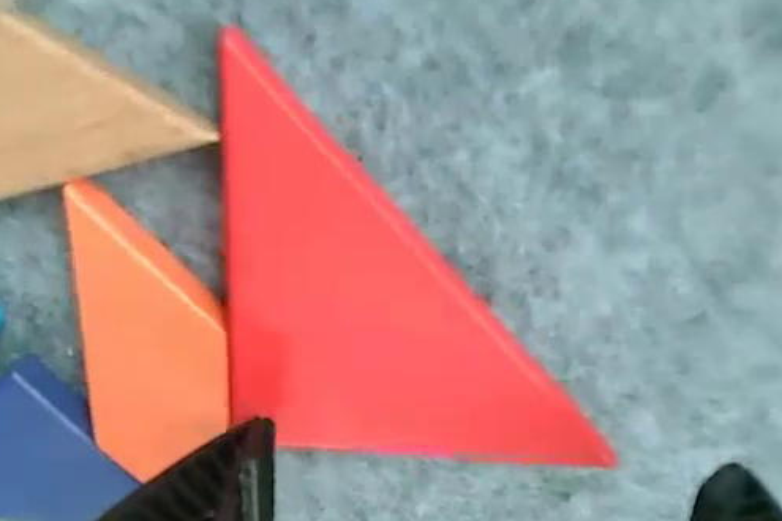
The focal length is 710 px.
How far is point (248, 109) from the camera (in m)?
0.106
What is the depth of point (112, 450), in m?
0.132
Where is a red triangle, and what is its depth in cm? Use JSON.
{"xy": [362, 341], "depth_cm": 12.2}
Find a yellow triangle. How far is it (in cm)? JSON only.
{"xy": [54, 116], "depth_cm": 10.6}
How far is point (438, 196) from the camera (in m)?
0.117
